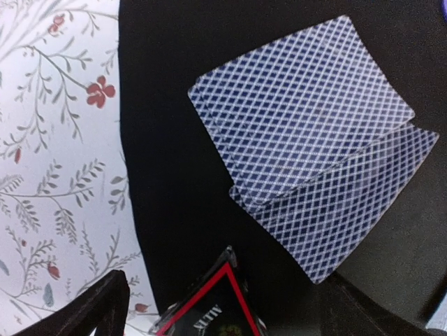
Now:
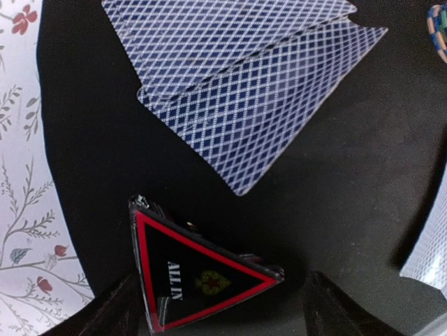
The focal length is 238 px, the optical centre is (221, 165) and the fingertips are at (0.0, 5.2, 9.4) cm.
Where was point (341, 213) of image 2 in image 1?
[381, 282]
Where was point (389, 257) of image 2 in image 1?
[417, 314]
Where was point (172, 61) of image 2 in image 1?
[262, 166]
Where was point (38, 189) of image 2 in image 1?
[124, 257]
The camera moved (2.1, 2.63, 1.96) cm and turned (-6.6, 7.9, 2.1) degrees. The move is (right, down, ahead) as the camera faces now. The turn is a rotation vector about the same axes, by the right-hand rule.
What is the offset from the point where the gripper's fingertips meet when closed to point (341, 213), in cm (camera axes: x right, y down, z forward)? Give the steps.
Same point in image 1: (381, 282)
Lens distortion: too large to triangulate
Depth by eye: about 9.2 cm
Right of the camera: about 5.2 cm
Down from the camera: about 2.1 cm
Offset = (right, down, depth) - fingertips = (5.2, 2.1, 9.2) - (0.0, 5.2, 9.4) = (5.2, -3.1, -0.2) cm
Is that point where the fingertips would close? no
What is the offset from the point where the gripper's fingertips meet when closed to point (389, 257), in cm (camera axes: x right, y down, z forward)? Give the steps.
Same point in image 1: (417, 314)
Lens distortion: too large to triangulate
Depth by eye: about 9.6 cm
Right of the camera: about 8.7 cm
Down from the camera: about 4.8 cm
Offset = (right, down, depth) - fingertips = (8.7, 4.8, 9.6) - (0.0, 5.2, 9.4) = (8.7, -0.4, 0.2) cm
Is that point where the fingertips would close? no
